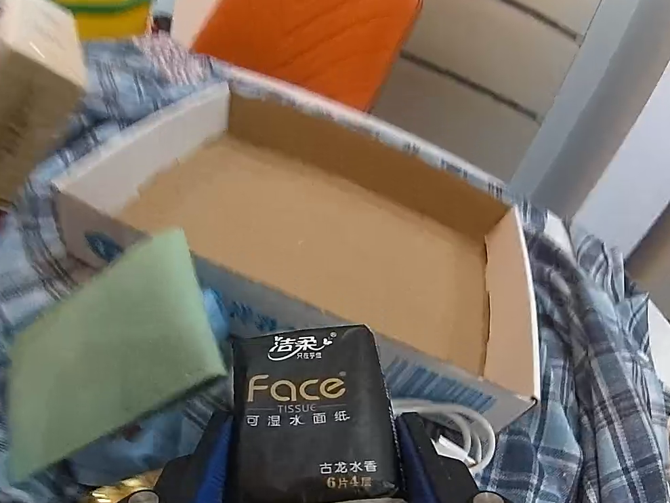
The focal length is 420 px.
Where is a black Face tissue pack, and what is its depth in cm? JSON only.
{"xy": [313, 457], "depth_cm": 10.4}
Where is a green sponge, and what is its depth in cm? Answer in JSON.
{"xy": [129, 344], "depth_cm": 12.0}
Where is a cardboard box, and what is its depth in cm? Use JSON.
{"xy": [309, 222], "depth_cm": 26.0}
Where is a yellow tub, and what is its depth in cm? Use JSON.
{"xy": [106, 8], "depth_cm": 29.8}
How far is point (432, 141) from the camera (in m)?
0.988
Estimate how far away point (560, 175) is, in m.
1.226
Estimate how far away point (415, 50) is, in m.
0.843
